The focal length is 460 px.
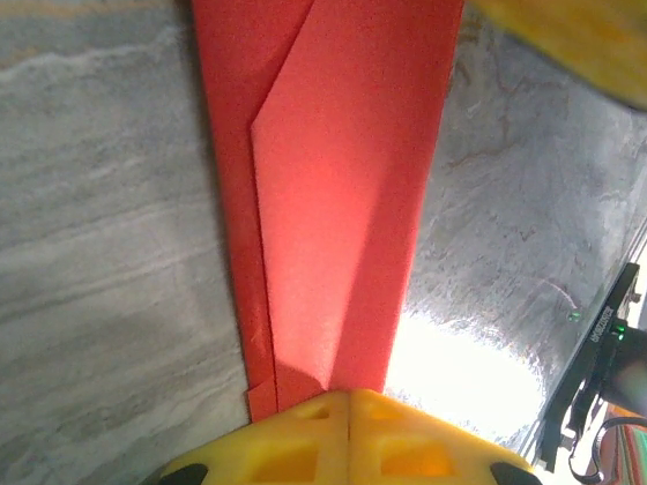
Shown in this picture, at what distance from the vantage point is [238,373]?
71mm

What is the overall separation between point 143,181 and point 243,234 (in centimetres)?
1.6

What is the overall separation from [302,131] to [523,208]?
0.111m

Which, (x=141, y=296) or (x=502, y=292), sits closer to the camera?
(x=141, y=296)

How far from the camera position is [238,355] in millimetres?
70

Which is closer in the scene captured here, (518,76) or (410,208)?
(410,208)

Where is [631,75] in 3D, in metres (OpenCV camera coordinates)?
(0.055, -0.030, 0.079)

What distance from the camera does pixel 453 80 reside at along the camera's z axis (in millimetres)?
96

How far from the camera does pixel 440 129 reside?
0.098m

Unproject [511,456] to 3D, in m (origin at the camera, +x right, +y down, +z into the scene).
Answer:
(0.027, 0.031, 0.064)

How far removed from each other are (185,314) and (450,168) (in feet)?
0.232

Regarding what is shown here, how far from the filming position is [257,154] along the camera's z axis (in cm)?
6.1

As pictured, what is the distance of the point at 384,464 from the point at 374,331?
0.029m

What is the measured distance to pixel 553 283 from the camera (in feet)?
0.683

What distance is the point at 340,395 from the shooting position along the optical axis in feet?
0.281

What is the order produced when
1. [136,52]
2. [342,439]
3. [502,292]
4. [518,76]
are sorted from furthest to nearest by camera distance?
[502,292] → [518,76] → [342,439] → [136,52]

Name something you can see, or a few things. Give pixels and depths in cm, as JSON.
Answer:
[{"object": "red layers", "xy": [333, 200], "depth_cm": 7.5}]

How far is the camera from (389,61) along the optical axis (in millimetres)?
76
